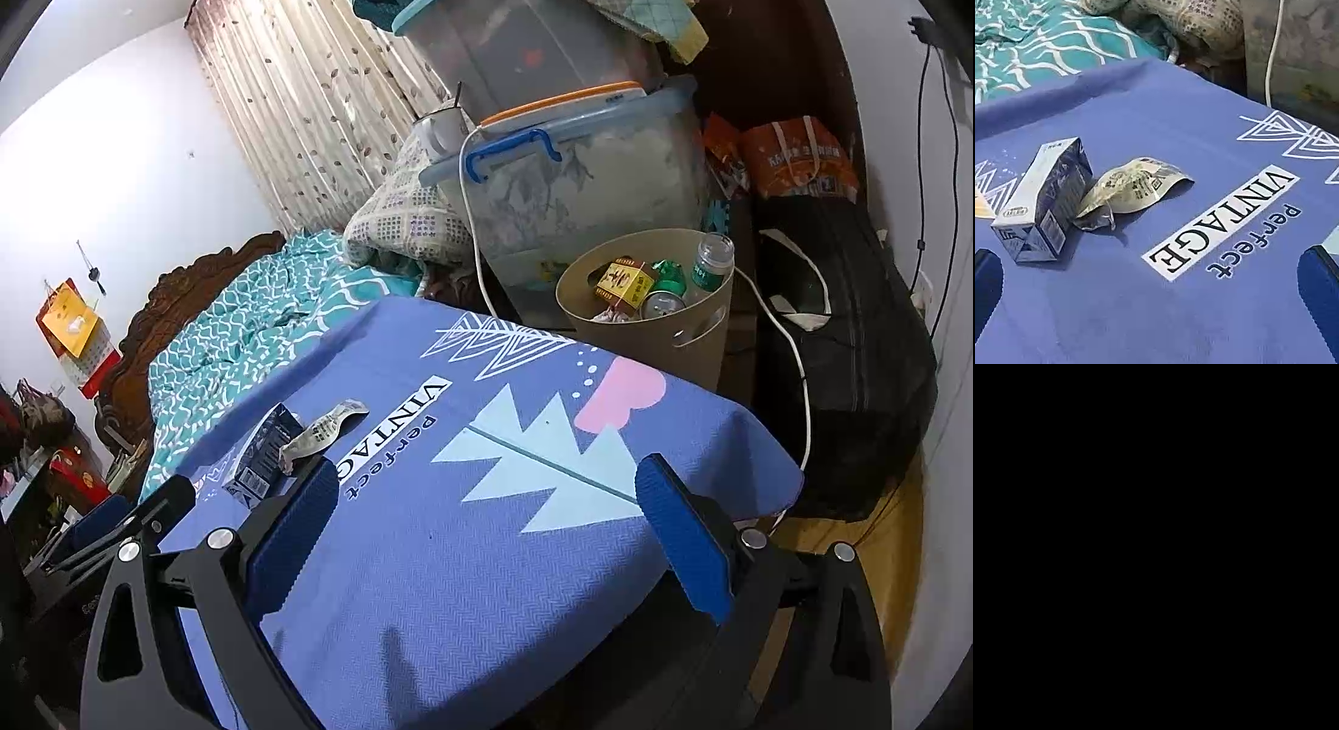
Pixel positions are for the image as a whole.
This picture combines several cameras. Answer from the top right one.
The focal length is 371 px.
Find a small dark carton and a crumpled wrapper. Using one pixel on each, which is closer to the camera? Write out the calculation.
Small dark carton: pixel (1045, 212), depth ≈ 27.8 cm
Crumpled wrapper: pixel (1132, 191), depth ≈ 33.6 cm
Comparison: 27.8 < 33.6
Closer to the camera: small dark carton
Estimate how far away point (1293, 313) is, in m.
0.23
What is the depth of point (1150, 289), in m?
0.26
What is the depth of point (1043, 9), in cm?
110.5
